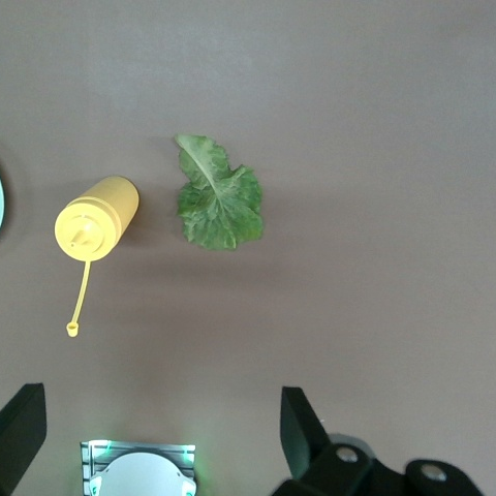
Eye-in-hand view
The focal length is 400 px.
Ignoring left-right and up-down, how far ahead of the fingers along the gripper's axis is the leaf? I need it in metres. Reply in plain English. Something like 0.384 m.
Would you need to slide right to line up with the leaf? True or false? true
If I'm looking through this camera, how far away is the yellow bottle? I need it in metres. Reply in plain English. It's roughly 0.389 m from the lens.
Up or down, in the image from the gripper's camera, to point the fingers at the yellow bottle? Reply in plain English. Move up in the image.
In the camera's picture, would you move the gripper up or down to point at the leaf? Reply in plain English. Looks like up.
